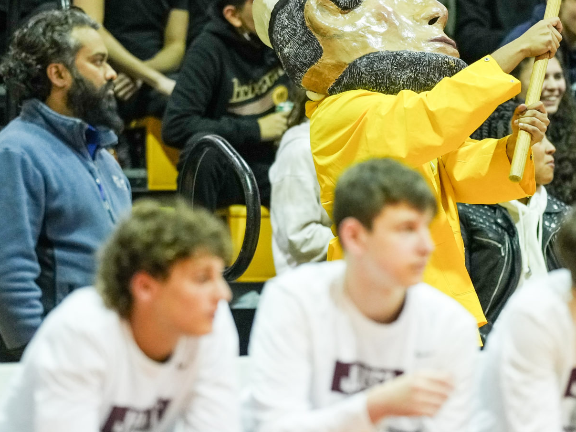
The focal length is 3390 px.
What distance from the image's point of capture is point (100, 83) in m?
9.61

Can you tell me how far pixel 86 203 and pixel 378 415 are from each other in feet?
8.91

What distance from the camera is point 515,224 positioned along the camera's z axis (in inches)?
436

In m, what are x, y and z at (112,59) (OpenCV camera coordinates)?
(-0.66, -0.59, 12.83)

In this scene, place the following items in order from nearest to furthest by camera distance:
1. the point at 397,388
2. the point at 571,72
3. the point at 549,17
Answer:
1. the point at 397,388
2. the point at 549,17
3. the point at 571,72

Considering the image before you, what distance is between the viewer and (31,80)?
962 centimetres

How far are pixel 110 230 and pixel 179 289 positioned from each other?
2.57 metres

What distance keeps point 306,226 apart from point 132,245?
3357 millimetres

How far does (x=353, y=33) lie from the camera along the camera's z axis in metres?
9.56

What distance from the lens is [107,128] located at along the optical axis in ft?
31.9

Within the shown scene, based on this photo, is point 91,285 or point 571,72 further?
point 571,72

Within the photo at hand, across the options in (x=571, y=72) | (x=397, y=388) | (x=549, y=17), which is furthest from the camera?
(x=571, y=72)

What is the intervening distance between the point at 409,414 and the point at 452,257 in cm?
248

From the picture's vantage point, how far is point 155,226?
22.6ft

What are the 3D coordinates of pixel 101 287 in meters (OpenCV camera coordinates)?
(-0.38, 0.14, 6.90)

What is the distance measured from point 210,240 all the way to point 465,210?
413 centimetres

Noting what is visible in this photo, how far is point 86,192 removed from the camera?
9370 mm

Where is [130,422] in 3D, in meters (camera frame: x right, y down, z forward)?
(-0.32, 0.42, 6.95)

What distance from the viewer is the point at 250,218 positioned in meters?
9.97

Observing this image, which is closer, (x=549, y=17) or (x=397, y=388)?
(x=397, y=388)

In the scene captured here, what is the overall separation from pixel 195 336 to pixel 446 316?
0.57 metres

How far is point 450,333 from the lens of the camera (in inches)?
282

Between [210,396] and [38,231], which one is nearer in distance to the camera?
[210,396]
